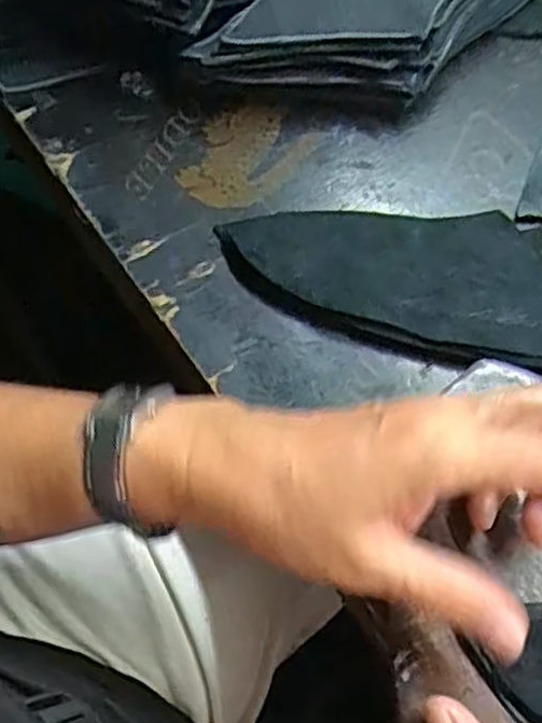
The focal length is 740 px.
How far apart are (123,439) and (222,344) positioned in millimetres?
89

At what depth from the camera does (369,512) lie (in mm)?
241

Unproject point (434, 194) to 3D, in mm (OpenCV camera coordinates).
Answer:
(83, -84, 375)

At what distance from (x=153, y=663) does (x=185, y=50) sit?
1.040ft

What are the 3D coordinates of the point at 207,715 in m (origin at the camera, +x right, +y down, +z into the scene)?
(-0.037, 0.204, 0.414)

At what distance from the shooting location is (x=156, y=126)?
0.396m

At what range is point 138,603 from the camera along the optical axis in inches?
15.31

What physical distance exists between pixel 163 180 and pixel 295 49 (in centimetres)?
9.2

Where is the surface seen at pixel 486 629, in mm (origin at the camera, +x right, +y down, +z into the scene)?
(73, 91, 240)

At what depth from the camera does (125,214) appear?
14.93 inches

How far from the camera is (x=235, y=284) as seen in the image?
0.359m

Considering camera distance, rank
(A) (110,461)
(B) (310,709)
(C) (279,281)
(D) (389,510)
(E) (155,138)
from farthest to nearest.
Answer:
1. (B) (310,709)
2. (E) (155,138)
3. (C) (279,281)
4. (A) (110,461)
5. (D) (389,510)

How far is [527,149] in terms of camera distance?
1.246 feet

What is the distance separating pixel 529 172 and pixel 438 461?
0.669ft

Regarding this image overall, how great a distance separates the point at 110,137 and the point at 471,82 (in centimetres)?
19.3

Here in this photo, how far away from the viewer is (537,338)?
1.080ft

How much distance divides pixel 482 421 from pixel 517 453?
2.0cm

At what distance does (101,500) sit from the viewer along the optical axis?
0.284 m

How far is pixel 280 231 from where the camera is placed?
0.356m

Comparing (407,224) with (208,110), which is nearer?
(407,224)

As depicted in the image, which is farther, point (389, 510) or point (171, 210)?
point (171, 210)

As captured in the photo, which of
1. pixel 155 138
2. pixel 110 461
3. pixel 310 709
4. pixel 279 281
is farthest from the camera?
pixel 310 709

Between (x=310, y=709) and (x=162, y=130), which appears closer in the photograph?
(x=162, y=130)
